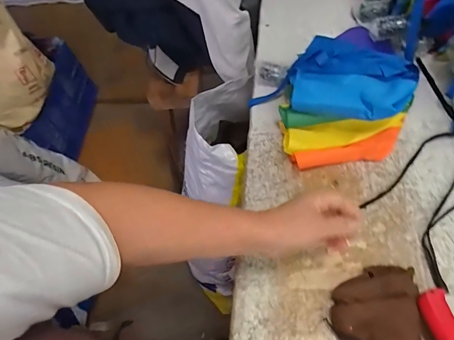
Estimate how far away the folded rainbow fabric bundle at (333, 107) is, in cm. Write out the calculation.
Edge pixels: (293, 163), (403, 55)
Real span ~ 27.6 cm
Span in pixels = sqrt((403 - 293)**2 + (163 - 55)**2) = 154 px
Focal length ~ 320 px
Depth = focal length * real span / span in pixels = 320 * 27.6 / 154 = 57.4 cm
